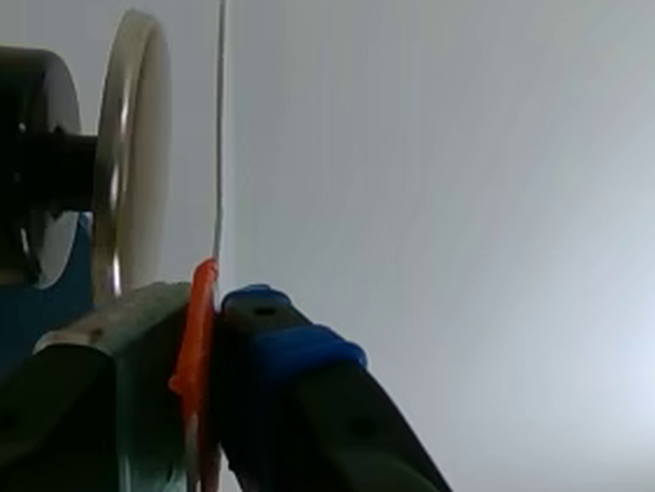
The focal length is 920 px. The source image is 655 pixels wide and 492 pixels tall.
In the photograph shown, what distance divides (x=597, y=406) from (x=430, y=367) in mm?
439

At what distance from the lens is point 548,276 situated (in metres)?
1.629

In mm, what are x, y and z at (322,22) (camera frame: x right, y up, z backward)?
(-7, 278, -1155)

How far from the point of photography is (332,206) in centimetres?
146.0

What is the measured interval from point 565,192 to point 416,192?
23.2 cm

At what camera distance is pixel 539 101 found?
128.0 centimetres

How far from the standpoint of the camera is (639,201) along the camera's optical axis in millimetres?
1456

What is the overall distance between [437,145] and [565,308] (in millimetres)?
537

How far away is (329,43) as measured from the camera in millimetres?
1186

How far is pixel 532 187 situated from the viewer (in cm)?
143.2

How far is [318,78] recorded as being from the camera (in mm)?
1237

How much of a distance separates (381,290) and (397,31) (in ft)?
1.961

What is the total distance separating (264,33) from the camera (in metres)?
1.170

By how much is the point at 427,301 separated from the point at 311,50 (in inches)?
25.26

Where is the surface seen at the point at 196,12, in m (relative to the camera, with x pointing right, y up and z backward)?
(-0.161, 0.286, -1.135)

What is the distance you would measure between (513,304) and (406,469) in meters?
1.655

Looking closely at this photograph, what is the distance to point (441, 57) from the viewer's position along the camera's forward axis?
1.211m

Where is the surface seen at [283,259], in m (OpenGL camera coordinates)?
(-0.078, -0.025, -1.585)
